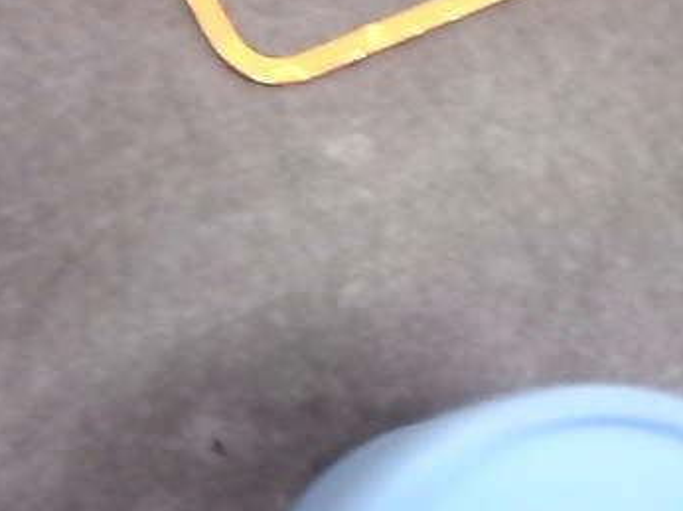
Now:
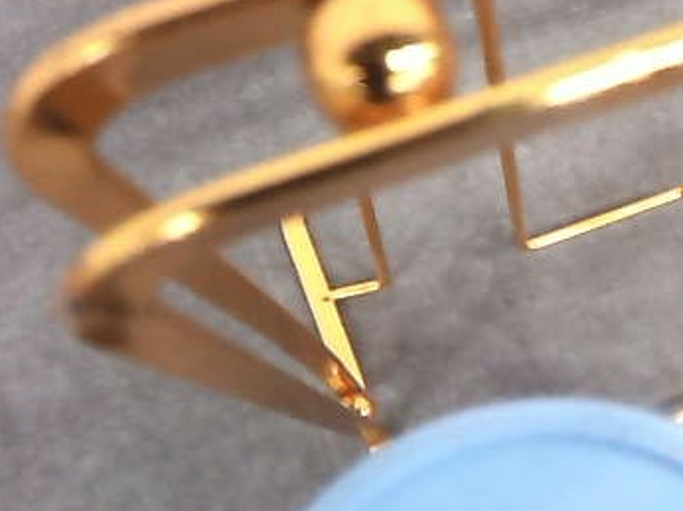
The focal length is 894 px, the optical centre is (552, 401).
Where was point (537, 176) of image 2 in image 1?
out of view
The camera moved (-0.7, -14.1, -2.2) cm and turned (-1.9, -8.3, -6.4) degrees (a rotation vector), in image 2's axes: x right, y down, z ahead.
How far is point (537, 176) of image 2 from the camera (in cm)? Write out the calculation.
In image 1: out of view, so can't triangulate
Estimated depth ≈ 23.3 cm
